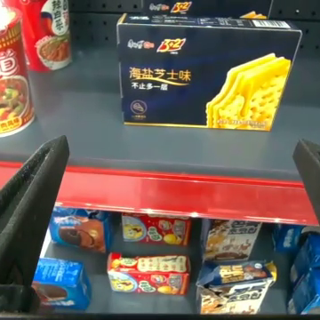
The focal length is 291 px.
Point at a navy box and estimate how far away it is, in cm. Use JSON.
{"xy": [207, 71], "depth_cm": 25.8}
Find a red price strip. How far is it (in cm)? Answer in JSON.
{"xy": [167, 188], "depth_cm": 25.4}
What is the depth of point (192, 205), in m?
0.26
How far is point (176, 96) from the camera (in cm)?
27.5
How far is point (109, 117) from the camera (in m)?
0.30
